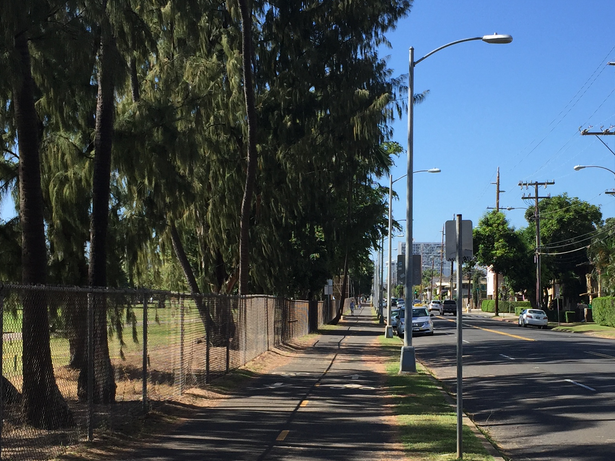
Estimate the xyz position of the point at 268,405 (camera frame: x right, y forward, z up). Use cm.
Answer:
(-72, 1697, -320)

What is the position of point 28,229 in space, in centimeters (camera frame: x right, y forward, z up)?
(-392, 1362, 0)

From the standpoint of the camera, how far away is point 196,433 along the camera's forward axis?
1347 cm

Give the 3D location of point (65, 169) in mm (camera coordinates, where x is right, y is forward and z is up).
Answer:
(-4439, 17889, 1096)

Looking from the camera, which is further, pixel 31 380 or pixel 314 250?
pixel 314 250

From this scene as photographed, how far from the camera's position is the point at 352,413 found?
15962 mm

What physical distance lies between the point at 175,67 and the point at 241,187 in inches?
298

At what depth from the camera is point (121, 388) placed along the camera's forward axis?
16986 mm

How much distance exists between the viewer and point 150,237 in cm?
2080

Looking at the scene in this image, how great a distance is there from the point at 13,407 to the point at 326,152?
23.4m

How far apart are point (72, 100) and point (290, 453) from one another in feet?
26.0

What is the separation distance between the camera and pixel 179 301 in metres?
17.3

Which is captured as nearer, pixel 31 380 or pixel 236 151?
pixel 31 380

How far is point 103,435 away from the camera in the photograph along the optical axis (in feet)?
41.4

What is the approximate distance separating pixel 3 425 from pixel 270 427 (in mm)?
4698

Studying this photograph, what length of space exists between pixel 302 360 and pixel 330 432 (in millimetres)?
16486

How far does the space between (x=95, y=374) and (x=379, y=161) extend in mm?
26153

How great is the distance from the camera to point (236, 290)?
38993mm

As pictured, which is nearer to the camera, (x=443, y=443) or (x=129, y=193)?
(x=443, y=443)

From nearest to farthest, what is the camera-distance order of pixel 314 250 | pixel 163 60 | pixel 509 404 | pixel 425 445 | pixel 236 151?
1. pixel 425 445
2. pixel 509 404
3. pixel 163 60
4. pixel 236 151
5. pixel 314 250

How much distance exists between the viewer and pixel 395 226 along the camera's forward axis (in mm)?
55897

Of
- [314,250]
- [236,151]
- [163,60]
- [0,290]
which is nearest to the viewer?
[0,290]

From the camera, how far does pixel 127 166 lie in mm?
18111
